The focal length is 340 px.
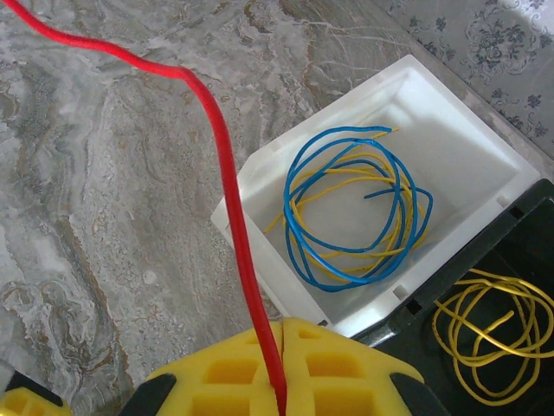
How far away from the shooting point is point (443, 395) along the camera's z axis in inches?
9.22

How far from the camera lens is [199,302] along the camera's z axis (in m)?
0.256

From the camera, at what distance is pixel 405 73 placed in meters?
0.237

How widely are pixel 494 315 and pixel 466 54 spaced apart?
0.249 metres

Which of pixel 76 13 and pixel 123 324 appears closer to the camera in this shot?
pixel 123 324

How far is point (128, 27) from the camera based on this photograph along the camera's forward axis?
0.340 metres

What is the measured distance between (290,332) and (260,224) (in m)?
0.186

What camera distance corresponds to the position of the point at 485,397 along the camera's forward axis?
0.766 ft

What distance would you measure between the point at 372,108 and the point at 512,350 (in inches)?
7.30

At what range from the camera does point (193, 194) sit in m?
0.284

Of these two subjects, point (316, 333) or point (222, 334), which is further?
point (222, 334)

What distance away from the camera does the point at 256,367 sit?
70 mm

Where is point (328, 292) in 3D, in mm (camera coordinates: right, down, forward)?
(36, 61, 244)

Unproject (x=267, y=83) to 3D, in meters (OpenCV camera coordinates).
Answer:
(-0.011, -0.119, 0.323)

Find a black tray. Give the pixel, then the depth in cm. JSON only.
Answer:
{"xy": [537, 251], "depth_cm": 23.4}

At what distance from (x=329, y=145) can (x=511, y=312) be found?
16.8 centimetres

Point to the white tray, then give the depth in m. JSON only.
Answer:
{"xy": [463, 130], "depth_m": 0.230}

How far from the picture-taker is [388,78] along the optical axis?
234 mm

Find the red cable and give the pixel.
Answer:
[227,173]
